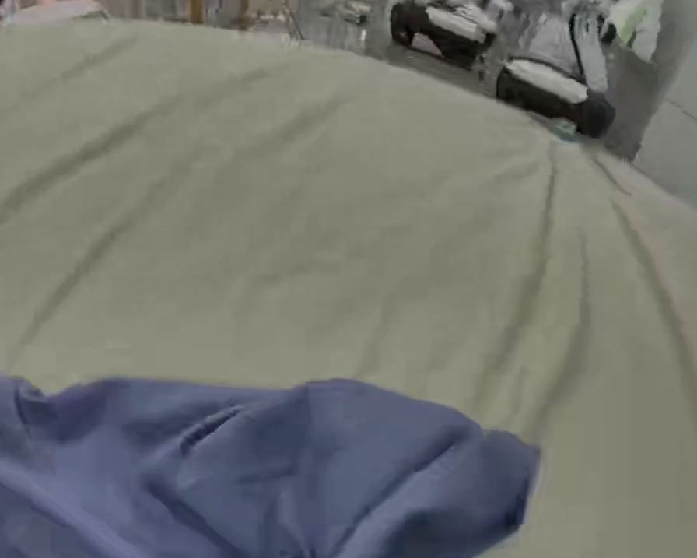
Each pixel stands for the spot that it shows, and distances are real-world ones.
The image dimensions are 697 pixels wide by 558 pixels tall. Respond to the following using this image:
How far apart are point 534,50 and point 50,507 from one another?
360.9 cm

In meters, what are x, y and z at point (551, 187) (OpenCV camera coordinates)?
(0.250, -0.122, 0.517)

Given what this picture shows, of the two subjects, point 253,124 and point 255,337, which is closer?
point 255,337

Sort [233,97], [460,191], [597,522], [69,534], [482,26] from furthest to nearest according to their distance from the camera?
[482,26] → [233,97] → [460,191] → [597,522] → [69,534]

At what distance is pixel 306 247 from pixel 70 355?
16.7cm

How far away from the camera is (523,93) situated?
236.4cm

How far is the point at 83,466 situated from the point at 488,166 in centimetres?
49.5

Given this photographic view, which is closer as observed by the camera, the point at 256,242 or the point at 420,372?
the point at 420,372

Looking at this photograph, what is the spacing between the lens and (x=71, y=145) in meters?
0.349

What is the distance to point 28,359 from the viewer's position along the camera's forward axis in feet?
0.632

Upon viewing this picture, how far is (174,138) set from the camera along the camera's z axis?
386mm

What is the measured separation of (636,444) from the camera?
0.827ft

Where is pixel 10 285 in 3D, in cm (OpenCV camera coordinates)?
(-20.8, -0.7, 22.4)

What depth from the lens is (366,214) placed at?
354 mm

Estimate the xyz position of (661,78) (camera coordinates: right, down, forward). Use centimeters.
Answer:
(194.5, -137.5, 222.5)

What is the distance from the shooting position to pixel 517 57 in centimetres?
245.8

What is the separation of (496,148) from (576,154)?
0.741 ft

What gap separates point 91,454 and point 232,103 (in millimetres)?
416

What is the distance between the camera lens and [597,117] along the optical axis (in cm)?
227.1

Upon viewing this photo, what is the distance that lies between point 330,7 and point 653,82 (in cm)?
259.6

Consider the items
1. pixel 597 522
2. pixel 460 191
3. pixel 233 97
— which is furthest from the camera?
pixel 233 97

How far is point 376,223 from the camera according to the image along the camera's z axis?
1.144 feet

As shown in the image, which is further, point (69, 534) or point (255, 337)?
point (255, 337)
